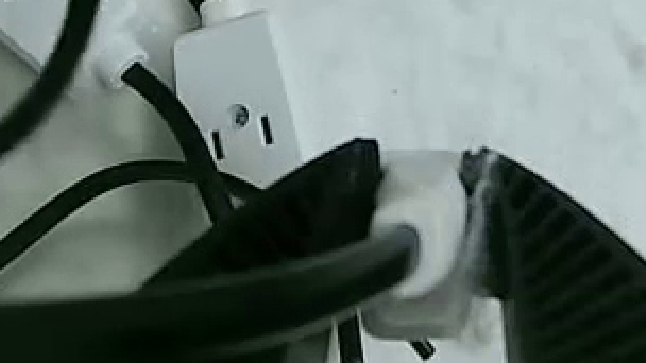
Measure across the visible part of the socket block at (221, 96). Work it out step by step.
True span ≈ 2.3 cm
Opposite edges: (187, 107), (282, 79)
Span in the image = √((282 − 187)² + (107 − 79)²) = 99 px
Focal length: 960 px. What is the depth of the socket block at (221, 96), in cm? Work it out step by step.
Distance from the camera = focal length × true span / span in the image = 960 × 2.3 / 99 = 22.3 cm
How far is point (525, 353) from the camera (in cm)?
9.8
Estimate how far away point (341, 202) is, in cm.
12.4
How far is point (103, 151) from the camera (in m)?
0.238
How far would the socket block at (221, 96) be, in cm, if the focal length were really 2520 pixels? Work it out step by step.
Distance from the camera = focal length × true span / span in the image = 2520 × 2.3 / 99 = 58.5 cm
